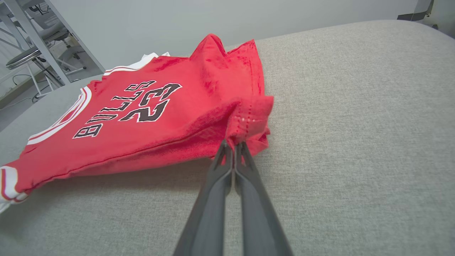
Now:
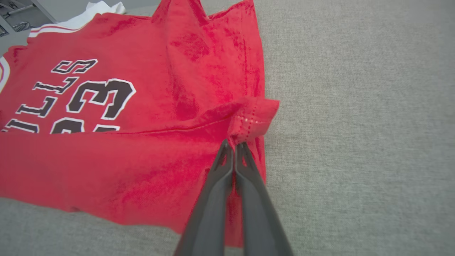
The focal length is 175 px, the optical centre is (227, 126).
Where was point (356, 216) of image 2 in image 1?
[322, 134]
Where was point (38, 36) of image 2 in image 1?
[111, 74]
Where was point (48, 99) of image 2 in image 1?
[125, 103]
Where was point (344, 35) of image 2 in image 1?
[314, 52]
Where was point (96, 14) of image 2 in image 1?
[153, 57]
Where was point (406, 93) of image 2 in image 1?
[354, 74]
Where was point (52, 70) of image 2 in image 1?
[124, 90]
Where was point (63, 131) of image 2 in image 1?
[135, 114]
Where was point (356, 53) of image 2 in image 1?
[322, 60]
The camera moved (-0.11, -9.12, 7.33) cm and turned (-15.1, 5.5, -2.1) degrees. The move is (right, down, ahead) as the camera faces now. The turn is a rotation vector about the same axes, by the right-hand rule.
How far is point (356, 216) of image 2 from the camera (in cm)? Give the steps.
In image 1: (322, 134)
Lens distortion: small
Without the rotation = (322, 134) rotated by (15.1, -5.5, 2.1) degrees = (303, 91)
Disparity in y = 91 − 216 = -125 px
Pixels from centre = 91 − 126 = -35 px
Depth = (focal length × move down − pixels from centre × move ahead) ÷ disparity = (175 × (-9.12) − (-35) × 7.33) ÷ (-125) = (-1596 − (-256.55)) ÷ (-125) = -1339.45 ÷ (-125) = 10.7 cm
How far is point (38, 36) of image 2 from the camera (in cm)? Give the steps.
In image 1: (111, 74)
Lens distortion: too large to triangulate
Estimated depth ≈ 25.9 cm
